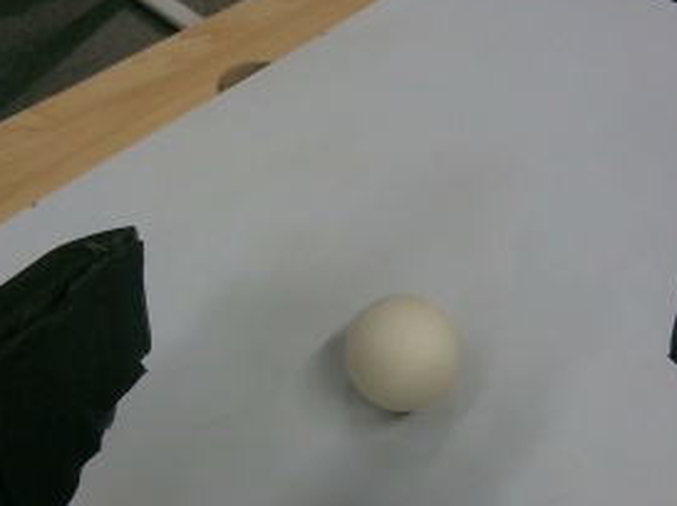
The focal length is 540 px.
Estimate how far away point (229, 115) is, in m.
0.293
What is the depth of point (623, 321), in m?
0.221
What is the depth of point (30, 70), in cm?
131.7
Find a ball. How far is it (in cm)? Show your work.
Pixel: (400, 350)
Endpoints: (361, 396), (443, 313)
Apparent span = sqrt((443 - 361)**2 + (396 - 313)**2) = 117 px
Physical span ~ 3.9 cm
Depth = focal length * physical span / apparent span = 540 * 3.9 / 117 = 18.0 cm
